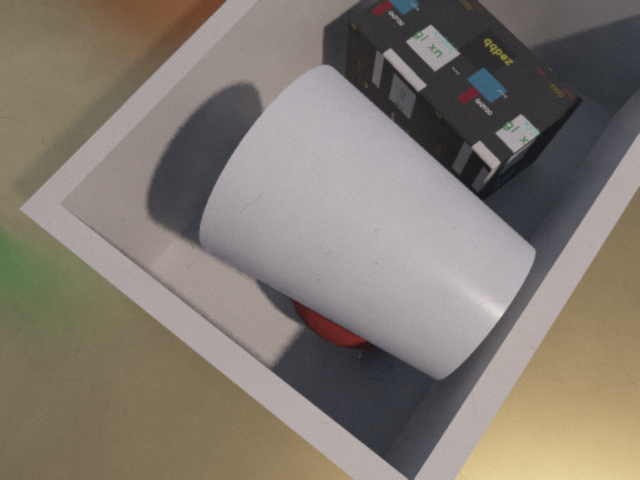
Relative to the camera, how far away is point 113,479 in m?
0.314

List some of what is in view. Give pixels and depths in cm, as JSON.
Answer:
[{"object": "box", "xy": [458, 86], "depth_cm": 30.5}]

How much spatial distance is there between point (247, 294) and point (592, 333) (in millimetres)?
208

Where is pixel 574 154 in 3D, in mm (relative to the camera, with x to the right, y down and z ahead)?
(167, -56, 375)

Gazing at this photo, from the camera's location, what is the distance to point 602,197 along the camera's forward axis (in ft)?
0.781

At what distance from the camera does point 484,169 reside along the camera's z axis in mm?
297

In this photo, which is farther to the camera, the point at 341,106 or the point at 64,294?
the point at 64,294

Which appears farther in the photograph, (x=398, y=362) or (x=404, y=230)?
(x=398, y=362)

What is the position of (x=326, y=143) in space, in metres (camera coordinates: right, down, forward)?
(0.002, -0.033, 0.194)

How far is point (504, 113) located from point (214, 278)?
0.191 meters

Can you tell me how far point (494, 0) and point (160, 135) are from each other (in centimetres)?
24.2

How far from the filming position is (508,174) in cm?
34.1

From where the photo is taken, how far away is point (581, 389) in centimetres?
33.0

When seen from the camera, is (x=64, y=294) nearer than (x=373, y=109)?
No

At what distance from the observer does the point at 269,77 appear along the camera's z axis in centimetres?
33.0

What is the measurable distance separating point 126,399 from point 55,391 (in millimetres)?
42

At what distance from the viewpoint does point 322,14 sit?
0.338 metres

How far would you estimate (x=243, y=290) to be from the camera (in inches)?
13.58
